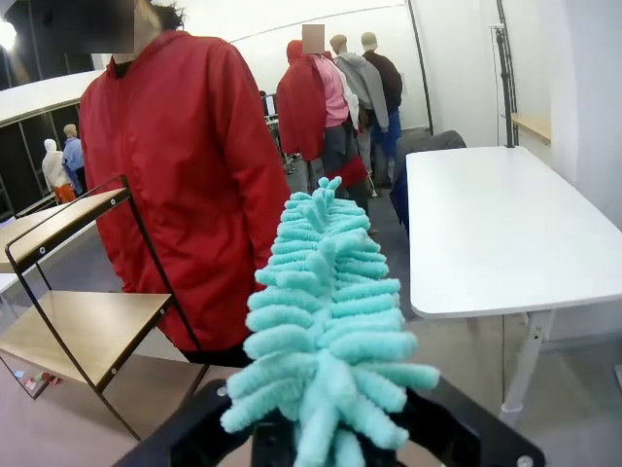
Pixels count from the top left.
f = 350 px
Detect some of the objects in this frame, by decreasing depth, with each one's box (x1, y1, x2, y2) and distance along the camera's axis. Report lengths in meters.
- mannequin: [362, 32, 402, 186]; 3.280 m
- gray hoodie: [334, 53, 389, 129]; 2.775 m
- mannequin: [330, 34, 389, 174]; 2.775 m
- mannequin: [277, 40, 368, 212]; 2.191 m
- red jacket: [277, 41, 367, 187]; 2.129 m
- wooden wall shelf: [512, 113, 552, 144]; 1.735 m
- black metal stand: [496, 29, 514, 148]; 1.207 m
- red jacket: [81, 31, 290, 350]; 0.612 m

